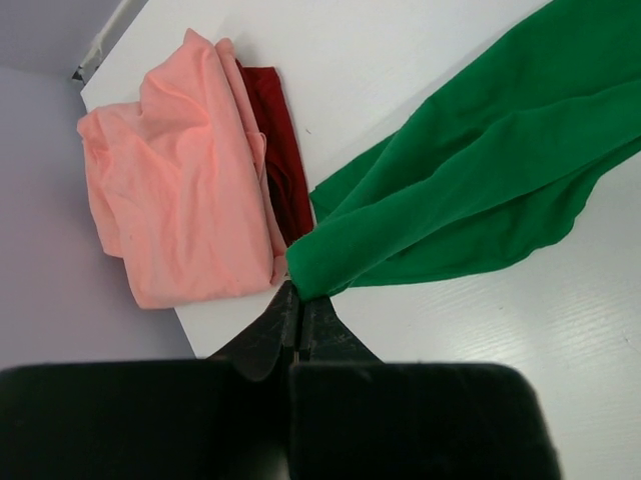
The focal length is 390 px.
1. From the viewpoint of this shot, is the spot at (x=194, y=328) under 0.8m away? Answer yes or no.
yes
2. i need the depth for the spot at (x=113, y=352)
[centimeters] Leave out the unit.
45.0
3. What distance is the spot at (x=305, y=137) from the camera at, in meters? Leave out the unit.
0.371
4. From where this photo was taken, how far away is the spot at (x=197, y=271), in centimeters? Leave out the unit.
39.3
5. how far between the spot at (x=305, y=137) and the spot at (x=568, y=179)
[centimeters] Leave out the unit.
22.0
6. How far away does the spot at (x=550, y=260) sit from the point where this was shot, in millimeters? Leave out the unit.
287
